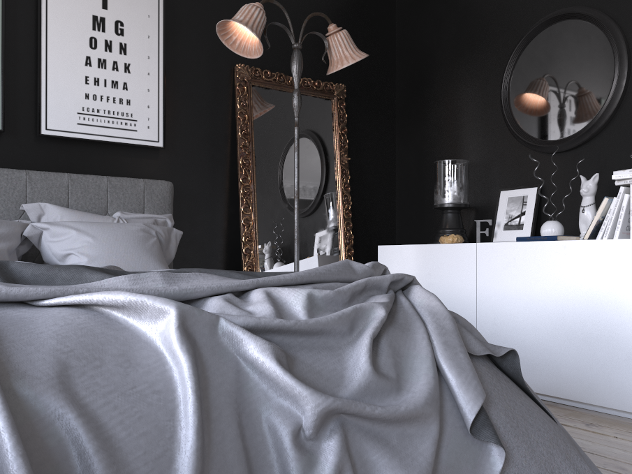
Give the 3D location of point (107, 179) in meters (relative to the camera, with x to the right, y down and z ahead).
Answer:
(-1.28, -0.35, 3.83)

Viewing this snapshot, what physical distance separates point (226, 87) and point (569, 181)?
2.43m

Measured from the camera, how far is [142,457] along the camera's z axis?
1.19m

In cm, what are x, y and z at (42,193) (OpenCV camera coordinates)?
(-159, -25, 359)

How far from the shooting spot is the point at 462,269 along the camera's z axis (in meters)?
3.87

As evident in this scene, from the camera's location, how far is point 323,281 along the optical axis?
6.63 feet

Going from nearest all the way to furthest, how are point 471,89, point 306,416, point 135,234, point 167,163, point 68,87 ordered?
point 306,416 → point 135,234 → point 68,87 → point 167,163 → point 471,89

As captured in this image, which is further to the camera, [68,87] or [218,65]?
[218,65]

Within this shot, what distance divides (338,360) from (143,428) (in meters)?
0.55

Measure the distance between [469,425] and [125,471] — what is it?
879 mm

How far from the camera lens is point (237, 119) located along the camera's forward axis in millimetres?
4452

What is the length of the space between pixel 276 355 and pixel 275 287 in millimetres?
374

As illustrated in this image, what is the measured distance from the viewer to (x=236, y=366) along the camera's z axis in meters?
1.45

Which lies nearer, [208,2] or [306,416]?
[306,416]

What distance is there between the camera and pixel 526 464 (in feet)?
5.54

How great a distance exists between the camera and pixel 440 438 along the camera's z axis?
5.22ft

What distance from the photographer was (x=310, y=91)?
190 inches

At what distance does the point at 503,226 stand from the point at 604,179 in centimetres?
74

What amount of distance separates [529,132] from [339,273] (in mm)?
2691

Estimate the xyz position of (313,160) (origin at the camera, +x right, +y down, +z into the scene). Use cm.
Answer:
(-2, -59, 479)

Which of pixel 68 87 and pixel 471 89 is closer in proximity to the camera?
pixel 68 87

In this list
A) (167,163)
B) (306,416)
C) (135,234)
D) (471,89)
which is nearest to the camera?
(306,416)

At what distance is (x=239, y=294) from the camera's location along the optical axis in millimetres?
1842
